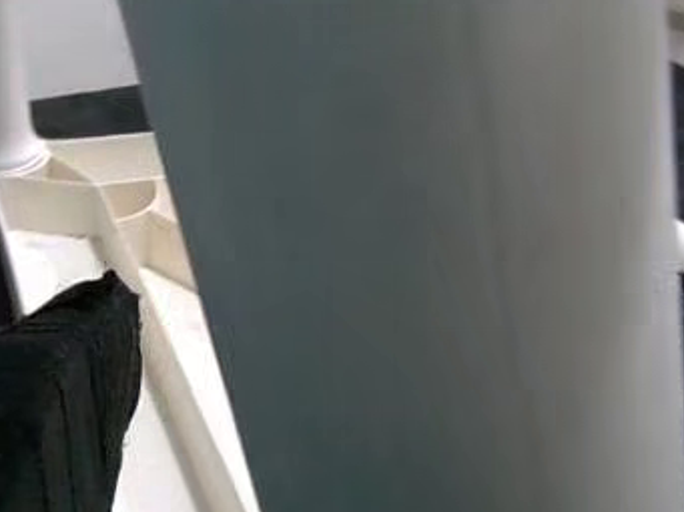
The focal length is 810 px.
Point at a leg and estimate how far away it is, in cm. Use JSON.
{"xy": [400, 249], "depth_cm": 5.4}
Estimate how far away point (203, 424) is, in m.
0.318
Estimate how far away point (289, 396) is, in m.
0.062
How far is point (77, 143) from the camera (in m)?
0.453
